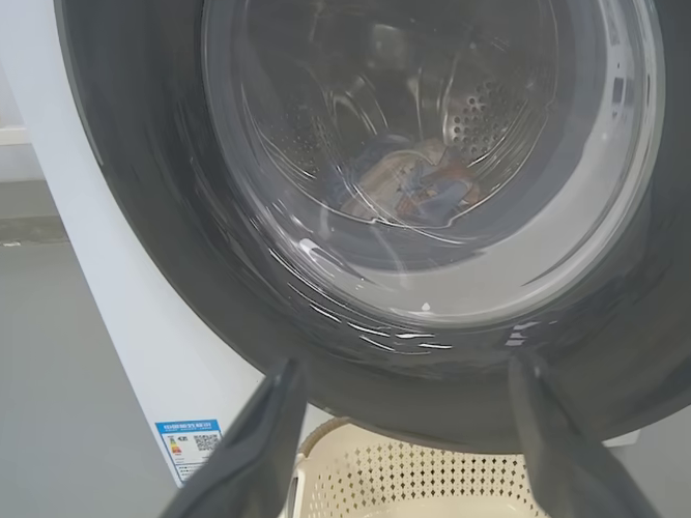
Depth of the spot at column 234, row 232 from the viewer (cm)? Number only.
43.2

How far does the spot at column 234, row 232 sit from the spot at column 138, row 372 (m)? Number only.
0.209

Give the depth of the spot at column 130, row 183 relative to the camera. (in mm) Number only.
405

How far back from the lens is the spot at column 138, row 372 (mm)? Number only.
537

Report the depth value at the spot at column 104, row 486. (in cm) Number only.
66.3

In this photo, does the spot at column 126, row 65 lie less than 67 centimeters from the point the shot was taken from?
Yes

